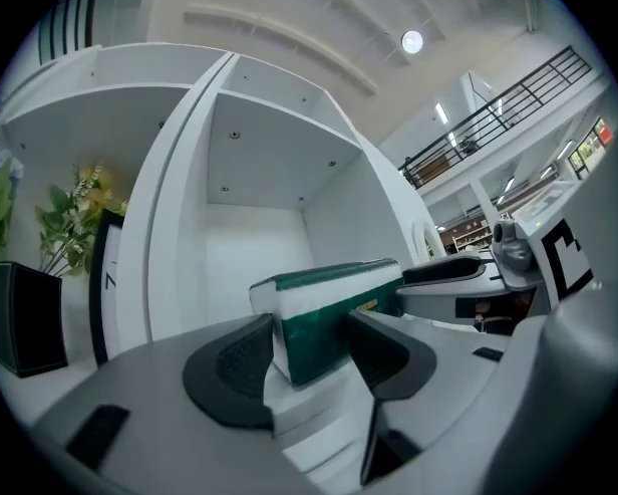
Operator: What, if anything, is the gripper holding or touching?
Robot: The gripper is holding a green and white box-shaped object between its black fingers.
Operator: Given the point at column 405, row 238 and the spot at column 328, row 308, return the one closer to the camera.
Robot: the spot at column 328, row 308
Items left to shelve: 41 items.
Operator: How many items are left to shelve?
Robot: 41 items.
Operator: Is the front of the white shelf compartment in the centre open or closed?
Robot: It is open.
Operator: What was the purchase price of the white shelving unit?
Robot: Cannot be determined from the photo.
